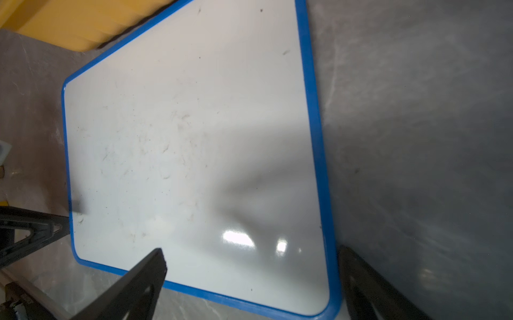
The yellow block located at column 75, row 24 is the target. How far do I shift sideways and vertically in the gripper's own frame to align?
To line the gripper up with the yellow block located at column 75, row 24 in its own frame, it should move 0.152m to the left and 0.114m up.

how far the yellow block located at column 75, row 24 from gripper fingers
The distance separating the yellow block located at column 75, row 24 from the fingertips is 0.224m.

